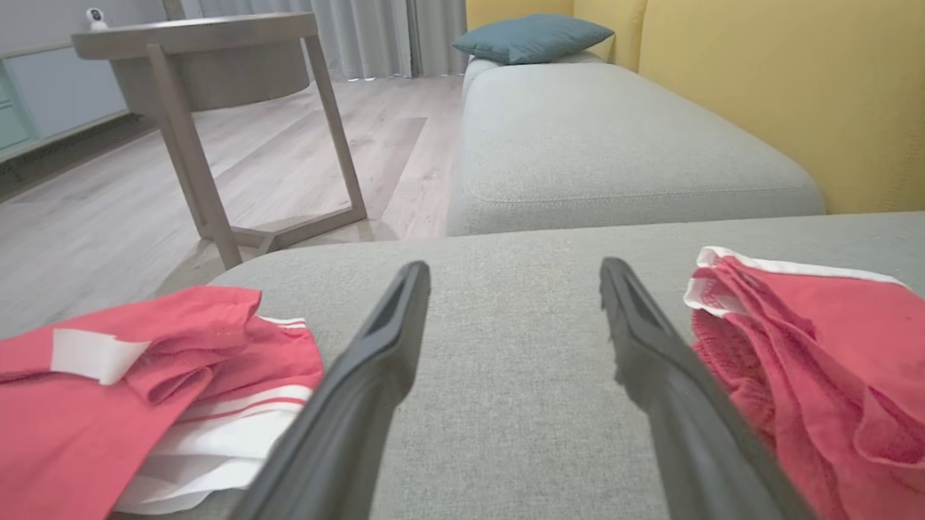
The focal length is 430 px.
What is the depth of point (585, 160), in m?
0.66
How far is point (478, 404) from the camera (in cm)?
25.0
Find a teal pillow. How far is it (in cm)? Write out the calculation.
Pixel: (532, 36)
Edge pixels: (453, 44), (613, 34)
Apparent size = √((613 - 453)² + (44 - 34)²) = 160 px
Physical size ≈ 65.6 cm
Depth = focal length · physical size / apparent size = 430 · 65.6 / 160 = 176.3 cm
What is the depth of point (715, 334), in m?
0.23
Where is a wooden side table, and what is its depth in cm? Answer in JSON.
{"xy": [201, 65], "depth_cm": 78.1}
